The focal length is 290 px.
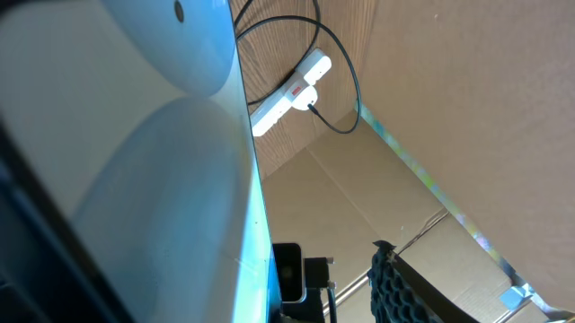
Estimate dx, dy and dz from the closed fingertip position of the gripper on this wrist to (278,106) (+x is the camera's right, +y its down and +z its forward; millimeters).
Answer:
(-19, -139, 458)

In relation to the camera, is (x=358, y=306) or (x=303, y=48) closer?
(x=303, y=48)

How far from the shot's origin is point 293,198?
96.3cm

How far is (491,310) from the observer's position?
0.851 m

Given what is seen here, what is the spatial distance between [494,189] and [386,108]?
326mm

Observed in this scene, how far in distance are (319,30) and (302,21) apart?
0.192 ft

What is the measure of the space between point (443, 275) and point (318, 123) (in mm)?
599

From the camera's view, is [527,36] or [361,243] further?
[361,243]

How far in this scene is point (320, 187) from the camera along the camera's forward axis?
3.158 feet

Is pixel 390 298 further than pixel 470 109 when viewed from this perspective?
No

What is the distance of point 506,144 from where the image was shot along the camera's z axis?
0.516 m

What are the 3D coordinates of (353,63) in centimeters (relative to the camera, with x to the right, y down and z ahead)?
(15.2, -23.2, 68.2)

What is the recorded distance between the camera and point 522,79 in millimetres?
401

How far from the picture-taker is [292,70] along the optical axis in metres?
0.529

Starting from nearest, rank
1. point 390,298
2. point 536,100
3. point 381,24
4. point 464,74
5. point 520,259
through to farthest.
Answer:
point 390,298 → point 536,100 → point 464,74 → point 381,24 → point 520,259

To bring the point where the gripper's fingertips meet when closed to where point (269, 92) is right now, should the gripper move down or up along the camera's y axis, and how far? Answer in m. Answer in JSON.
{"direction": "up", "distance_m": 0.163}

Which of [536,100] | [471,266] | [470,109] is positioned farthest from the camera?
[471,266]

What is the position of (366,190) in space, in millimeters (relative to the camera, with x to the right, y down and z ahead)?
(252, 93, 949)

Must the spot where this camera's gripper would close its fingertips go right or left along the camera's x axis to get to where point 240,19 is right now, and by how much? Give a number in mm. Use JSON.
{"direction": "left", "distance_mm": 58}

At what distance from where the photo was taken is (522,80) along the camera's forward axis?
0.402 m

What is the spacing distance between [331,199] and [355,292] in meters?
0.290

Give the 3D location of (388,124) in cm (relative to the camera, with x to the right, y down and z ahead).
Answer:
(29.7, -11.2, 86.5)

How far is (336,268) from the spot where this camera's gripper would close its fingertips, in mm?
877

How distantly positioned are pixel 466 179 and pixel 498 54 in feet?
1.286

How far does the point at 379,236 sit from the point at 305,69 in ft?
2.033

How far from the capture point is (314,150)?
0.992 m

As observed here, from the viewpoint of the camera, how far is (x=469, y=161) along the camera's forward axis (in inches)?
25.62
